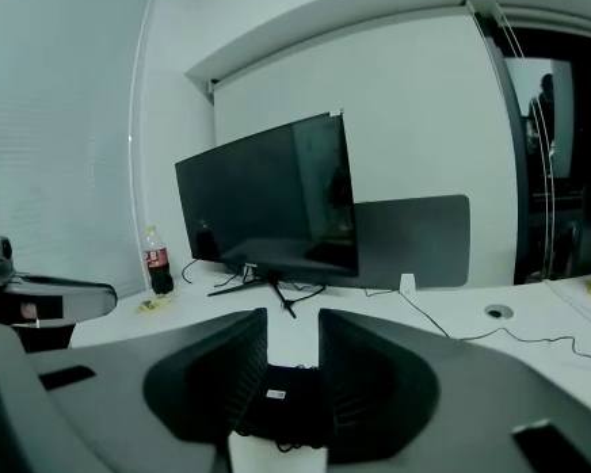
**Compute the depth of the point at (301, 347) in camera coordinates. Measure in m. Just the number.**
0.39

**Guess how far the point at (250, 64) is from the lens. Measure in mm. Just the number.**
809

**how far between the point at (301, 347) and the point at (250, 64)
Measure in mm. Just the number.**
1181

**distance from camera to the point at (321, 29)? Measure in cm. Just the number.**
62

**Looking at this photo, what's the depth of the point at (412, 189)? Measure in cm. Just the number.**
64

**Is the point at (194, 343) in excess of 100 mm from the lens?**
no

